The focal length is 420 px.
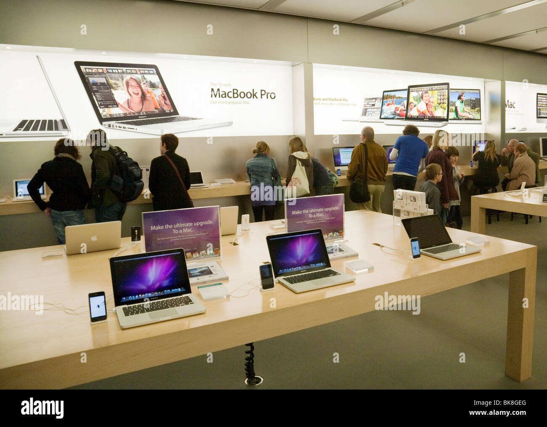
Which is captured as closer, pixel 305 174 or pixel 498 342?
pixel 498 342

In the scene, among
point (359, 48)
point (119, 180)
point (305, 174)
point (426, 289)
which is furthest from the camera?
point (359, 48)

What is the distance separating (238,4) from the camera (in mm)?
5340

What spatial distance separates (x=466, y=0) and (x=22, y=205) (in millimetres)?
5891

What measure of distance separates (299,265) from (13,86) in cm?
423

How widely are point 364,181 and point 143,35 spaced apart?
338cm

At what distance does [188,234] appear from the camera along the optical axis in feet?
8.30

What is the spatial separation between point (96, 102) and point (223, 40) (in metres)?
1.79

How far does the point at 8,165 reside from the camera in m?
4.72

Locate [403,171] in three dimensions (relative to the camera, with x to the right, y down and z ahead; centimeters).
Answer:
(183, -60, 589)

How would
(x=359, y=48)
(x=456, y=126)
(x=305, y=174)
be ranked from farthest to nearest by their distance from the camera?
(x=456, y=126), (x=359, y=48), (x=305, y=174)

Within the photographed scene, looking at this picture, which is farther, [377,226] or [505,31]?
[505,31]

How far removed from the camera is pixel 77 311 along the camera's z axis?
191 cm

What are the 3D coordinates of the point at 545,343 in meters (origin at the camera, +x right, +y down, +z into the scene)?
(1.95, 0.94, 3.00)

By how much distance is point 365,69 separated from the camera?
6.86m

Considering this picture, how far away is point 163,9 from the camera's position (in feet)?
16.6

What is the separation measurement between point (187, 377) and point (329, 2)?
4.82 meters

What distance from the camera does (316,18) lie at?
607cm

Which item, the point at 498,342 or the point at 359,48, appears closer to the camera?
the point at 498,342

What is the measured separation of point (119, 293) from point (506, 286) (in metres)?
3.81

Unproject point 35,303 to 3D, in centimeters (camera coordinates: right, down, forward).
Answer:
(-115, 43, 202)

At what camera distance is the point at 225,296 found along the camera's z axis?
2.02 meters

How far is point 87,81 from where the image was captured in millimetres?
4922
